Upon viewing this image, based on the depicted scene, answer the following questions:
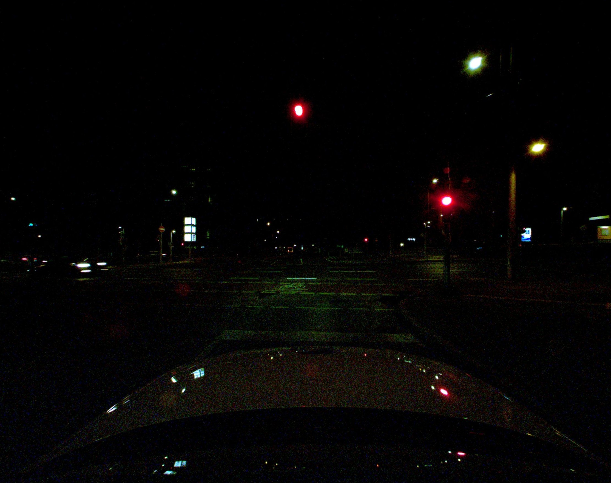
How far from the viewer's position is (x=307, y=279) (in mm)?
13079

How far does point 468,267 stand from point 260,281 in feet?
46.3

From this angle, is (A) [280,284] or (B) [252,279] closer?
(A) [280,284]

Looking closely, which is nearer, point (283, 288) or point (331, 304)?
point (331, 304)

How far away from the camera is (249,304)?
7240 mm

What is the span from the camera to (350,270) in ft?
57.8

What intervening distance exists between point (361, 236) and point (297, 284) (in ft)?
137

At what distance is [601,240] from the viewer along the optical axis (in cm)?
3159

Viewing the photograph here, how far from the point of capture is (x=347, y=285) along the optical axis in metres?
11.1

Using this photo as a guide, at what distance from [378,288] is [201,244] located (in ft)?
186

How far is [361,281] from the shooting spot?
486 inches

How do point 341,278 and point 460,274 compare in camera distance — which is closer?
point 341,278

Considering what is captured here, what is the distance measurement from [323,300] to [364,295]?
1.64m

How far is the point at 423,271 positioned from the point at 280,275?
885cm

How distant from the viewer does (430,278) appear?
13.3 metres

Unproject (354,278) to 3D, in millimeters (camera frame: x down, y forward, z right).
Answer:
(1830, 13406, 2484)

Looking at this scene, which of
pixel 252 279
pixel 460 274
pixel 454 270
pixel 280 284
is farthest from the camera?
pixel 454 270

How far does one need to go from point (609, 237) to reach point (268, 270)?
4107cm

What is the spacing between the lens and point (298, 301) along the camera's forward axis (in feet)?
25.4

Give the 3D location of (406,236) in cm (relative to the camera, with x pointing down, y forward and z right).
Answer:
(-129, 6191, 2338)

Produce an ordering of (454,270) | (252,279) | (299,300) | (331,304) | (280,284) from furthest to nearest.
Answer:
(454,270), (252,279), (280,284), (299,300), (331,304)

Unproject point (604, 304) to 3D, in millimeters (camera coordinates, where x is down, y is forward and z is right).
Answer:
(1425, 6008, 6835)

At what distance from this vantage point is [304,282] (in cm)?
1179
